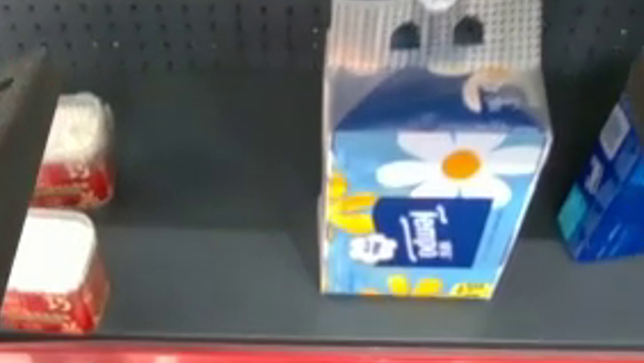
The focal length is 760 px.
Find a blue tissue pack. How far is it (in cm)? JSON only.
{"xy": [437, 133], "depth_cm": 45.2}
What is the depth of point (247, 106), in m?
0.735
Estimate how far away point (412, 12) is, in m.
0.453
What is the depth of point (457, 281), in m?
0.574
